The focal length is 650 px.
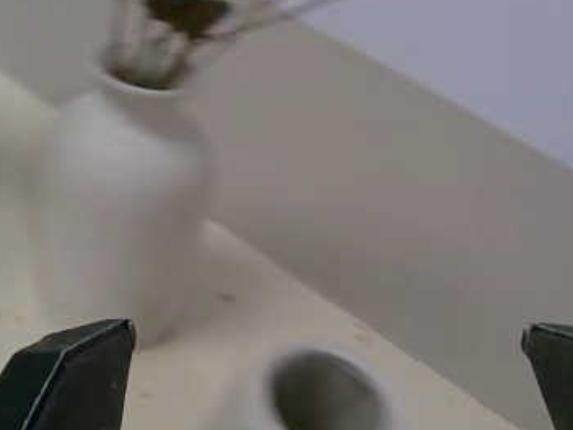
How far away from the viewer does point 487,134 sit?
0.73 m

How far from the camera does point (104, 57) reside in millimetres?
283

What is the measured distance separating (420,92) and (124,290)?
54.3 centimetres

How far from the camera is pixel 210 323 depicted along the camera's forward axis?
0.38m

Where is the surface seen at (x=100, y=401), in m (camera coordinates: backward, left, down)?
(-0.084, 0.025, 0.025)

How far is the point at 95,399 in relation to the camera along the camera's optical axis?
3.22 inches

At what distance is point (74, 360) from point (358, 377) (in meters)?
0.11

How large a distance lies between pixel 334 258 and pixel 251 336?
111 millimetres

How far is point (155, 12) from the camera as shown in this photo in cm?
26.1

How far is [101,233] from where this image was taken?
0.949ft

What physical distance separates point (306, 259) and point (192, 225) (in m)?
0.16

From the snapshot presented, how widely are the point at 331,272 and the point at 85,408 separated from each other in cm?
38.3

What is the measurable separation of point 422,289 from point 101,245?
0.26m

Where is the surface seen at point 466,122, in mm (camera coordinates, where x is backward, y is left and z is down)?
(-732, -201, -102)

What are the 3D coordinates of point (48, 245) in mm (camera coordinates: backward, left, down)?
(-311, 116, 15)

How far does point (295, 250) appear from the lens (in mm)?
464

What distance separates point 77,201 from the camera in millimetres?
286

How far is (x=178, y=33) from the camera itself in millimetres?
266
